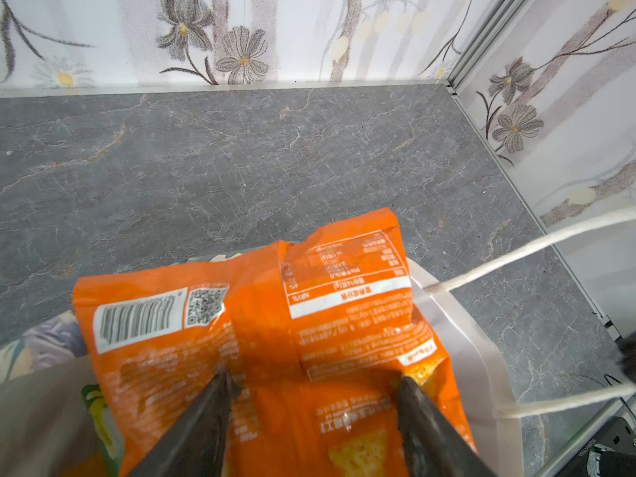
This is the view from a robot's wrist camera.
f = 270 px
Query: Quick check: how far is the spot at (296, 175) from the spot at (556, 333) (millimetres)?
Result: approx. 533 mm
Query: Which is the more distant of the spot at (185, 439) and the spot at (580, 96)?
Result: the spot at (580, 96)
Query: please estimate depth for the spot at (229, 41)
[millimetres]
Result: approx. 464 mm
